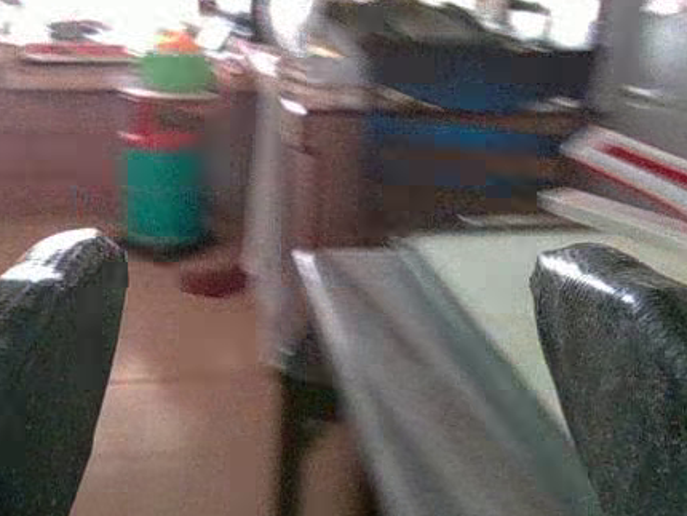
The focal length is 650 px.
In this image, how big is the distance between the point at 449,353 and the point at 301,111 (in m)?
0.896

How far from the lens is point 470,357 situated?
0.345m

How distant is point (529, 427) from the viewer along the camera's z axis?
289mm

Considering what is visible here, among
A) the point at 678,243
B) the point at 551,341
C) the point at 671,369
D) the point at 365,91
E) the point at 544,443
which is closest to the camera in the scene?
the point at 671,369

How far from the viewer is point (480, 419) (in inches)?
11.99

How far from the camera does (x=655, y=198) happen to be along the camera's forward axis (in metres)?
0.375

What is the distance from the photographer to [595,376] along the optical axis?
0.285 feet

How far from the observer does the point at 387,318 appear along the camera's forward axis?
1.265 ft

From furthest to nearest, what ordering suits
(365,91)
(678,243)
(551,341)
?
1. (365,91)
2. (678,243)
3. (551,341)

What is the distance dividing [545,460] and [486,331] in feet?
0.260

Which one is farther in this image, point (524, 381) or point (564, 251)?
point (524, 381)

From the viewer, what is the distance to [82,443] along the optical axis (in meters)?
0.078

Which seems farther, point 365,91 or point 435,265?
point 365,91

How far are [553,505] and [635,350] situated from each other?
20.6cm

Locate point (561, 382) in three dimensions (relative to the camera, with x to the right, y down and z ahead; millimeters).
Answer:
(31, 18, 97)

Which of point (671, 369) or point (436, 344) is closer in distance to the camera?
point (671, 369)

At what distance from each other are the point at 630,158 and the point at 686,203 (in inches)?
1.95

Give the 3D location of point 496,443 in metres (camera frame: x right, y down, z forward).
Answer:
(0.066, 0.081, 0.290)

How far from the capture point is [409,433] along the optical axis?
291 millimetres

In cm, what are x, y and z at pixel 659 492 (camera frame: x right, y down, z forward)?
(3.4, 2.5, 7.3)

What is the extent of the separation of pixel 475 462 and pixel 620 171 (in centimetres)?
20.8

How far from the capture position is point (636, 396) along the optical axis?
0.253 feet

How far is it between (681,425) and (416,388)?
0.847ft
